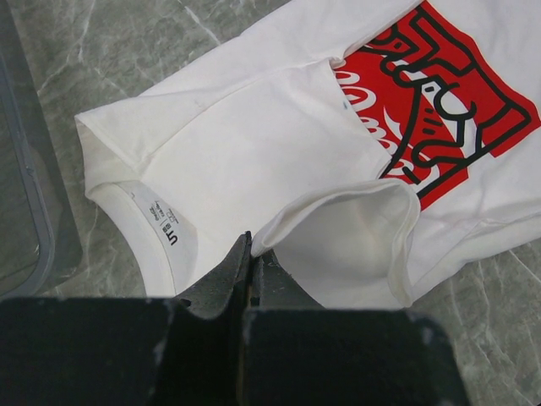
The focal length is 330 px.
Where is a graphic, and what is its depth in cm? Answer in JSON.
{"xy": [421, 86], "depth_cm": 34.7}
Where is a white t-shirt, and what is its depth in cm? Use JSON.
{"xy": [250, 139], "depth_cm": 34.4}
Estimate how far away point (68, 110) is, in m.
0.378
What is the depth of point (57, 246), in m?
0.313
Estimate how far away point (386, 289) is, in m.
0.202
